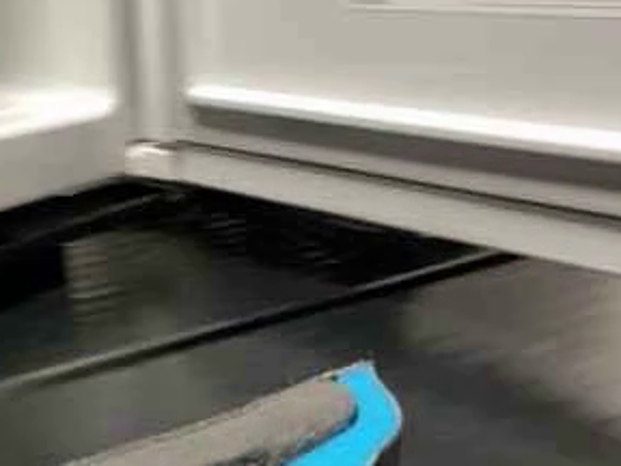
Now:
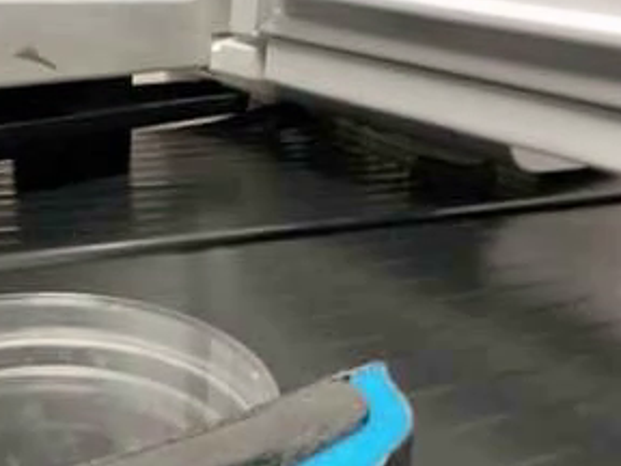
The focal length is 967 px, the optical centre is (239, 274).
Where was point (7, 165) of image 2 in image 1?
out of view
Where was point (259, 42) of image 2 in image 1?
[172, 147]
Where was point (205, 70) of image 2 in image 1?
[126, 175]
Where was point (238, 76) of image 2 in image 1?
[157, 178]
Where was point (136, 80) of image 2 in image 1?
[63, 195]
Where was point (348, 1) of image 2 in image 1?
[246, 110]
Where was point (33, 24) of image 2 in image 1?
out of view
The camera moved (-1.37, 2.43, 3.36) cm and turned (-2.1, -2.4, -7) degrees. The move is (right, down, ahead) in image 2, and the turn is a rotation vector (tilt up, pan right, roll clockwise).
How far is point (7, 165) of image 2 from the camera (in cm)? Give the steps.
Match in image 1: out of view, so can't triangulate
Estimated depth ~ 41.2 cm
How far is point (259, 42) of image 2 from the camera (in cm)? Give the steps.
Match in image 1: (172, 147)
Lens distortion: small
Corrected for the turn = (172, 147) rotated by (2.1, 2.4, 7) degrees = (230, 106)
Shift in y = 106 - 42 = 64 px
Pixels from centre = 106 - 274 = -168 px
Depth = (focal length * move down - pixels from centre * move ahead) / shift = (967 * 2.43 - (-168) * 3.36) / 64 = (2349.81 - (-564.48)) / 64 = 2914.29 / 64 = 45.5 cm
